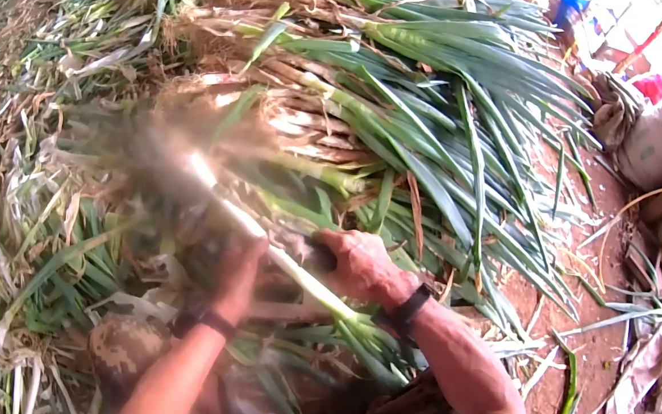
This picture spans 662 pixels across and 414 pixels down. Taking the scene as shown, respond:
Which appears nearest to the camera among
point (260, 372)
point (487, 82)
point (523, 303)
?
point (487, 82)

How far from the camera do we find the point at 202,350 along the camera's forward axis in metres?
0.412

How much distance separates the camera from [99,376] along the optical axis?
0.346 metres

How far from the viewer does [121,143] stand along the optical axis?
0.961 metres

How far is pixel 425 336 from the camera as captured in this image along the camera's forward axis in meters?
0.397

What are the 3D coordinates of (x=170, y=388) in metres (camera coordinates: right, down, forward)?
(-0.182, 0.228, 0.353)

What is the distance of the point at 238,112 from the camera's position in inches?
26.19

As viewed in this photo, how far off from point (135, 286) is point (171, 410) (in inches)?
20.05

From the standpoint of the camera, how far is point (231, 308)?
1.531 ft

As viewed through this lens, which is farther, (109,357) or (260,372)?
(260,372)

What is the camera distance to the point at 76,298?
2.182 ft

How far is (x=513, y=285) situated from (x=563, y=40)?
1.544 meters

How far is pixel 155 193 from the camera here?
843 mm

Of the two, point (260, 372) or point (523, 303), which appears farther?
point (523, 303)

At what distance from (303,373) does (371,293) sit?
1.690 ft

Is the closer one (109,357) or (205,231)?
(109,357)

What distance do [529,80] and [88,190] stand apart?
3.664 ft

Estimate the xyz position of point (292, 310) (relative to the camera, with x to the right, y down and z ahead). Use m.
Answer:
(-0.063, 0.184, 0.602)

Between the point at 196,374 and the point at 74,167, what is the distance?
79.1cm

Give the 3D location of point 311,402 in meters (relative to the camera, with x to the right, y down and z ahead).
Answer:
(-0.025, 0.508, 0.808)

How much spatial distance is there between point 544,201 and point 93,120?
1.392 meters

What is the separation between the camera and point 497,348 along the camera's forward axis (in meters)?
0.887

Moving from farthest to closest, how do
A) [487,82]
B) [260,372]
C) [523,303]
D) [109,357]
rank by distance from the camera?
[523,303], [260,372], [487,82], [109,357]
